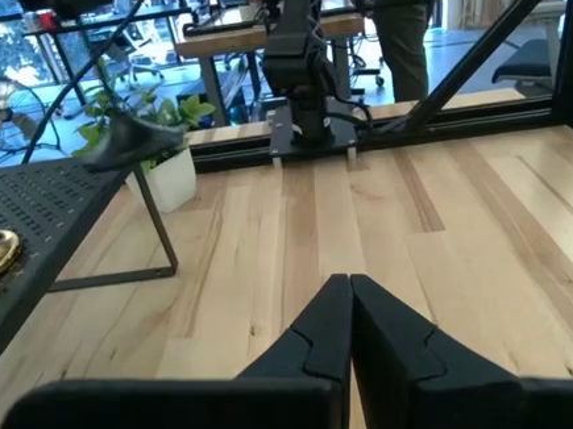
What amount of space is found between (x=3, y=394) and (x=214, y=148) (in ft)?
1.40

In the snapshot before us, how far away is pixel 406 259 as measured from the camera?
40.5 centimetres

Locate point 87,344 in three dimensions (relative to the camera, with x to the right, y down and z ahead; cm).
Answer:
(-17.8, 11.7, 39.0)

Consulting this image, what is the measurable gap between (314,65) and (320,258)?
0.27 metres

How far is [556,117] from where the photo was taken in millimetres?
589

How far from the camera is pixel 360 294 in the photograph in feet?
0.29

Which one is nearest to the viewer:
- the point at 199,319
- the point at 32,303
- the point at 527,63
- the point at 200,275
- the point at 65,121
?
the point at 32,303

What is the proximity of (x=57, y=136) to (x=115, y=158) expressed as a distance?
379.4 cm

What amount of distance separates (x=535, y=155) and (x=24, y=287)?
0.56 meters

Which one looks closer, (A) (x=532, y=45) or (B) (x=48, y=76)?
(A) (x=532, y=45)

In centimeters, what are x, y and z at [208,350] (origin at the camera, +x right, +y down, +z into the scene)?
(-6.4, 11.3, 35.6)

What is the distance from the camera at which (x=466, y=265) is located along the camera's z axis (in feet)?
1.26

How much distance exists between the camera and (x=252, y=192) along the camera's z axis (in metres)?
0.58

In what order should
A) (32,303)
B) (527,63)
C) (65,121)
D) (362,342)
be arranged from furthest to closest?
1. (65,121)
2. (527,63)
3. (32,303)
4. (362,342)

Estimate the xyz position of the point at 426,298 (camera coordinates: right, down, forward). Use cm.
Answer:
(12.0, 7.2, 35.9)

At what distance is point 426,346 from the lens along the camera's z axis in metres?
0.07

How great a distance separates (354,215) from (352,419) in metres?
0.25

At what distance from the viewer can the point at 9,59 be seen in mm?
3895

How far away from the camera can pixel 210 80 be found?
6.186 feet

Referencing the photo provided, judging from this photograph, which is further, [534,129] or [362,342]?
[534,129]

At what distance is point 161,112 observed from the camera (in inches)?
20.52

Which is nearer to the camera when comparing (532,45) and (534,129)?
(534,129)

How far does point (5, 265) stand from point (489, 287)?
0.35 metres
